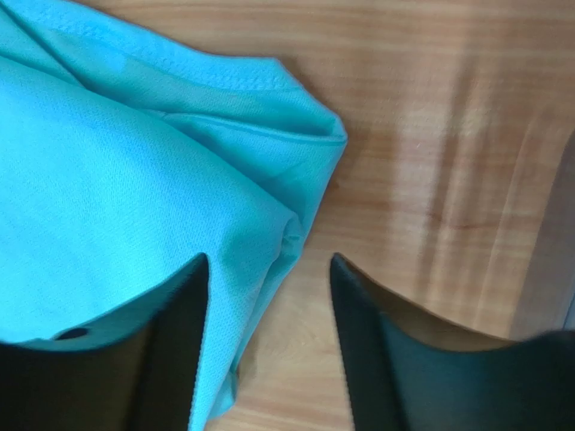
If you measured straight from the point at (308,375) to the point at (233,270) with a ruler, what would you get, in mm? 90
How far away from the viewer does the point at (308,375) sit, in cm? 21.5
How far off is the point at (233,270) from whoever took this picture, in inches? 6.4
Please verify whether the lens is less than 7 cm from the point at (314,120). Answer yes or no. no
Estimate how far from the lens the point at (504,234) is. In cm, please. 17.4
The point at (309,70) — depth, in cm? 17.0
